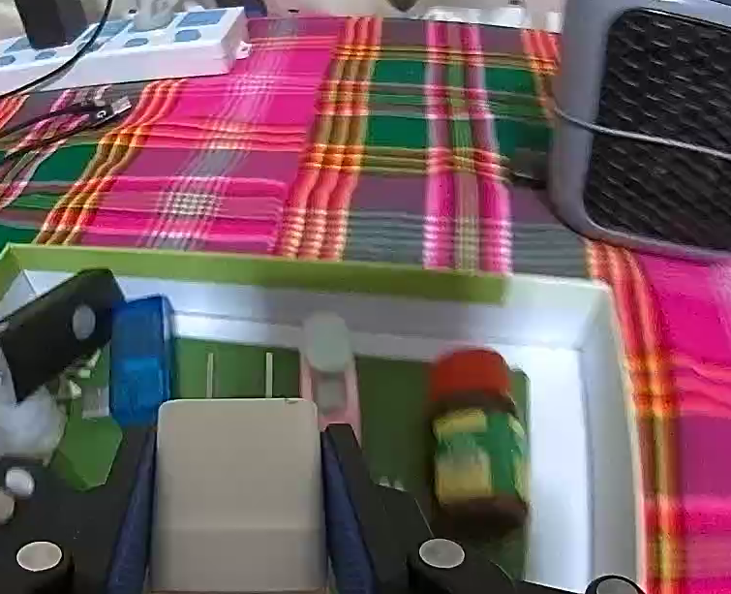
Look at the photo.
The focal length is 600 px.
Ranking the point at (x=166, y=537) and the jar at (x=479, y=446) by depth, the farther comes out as the jar at (x=479, y=446).
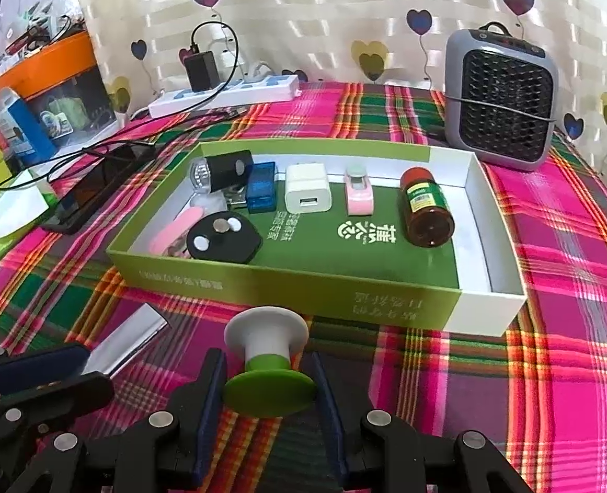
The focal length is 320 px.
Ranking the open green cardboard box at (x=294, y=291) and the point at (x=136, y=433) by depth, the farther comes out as the open green cardboard box at (x=294, y=291).
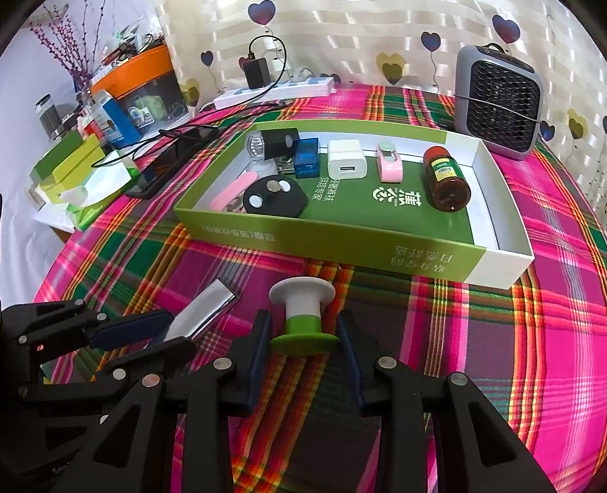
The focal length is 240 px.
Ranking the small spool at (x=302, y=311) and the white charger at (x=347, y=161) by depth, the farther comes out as the white charger.
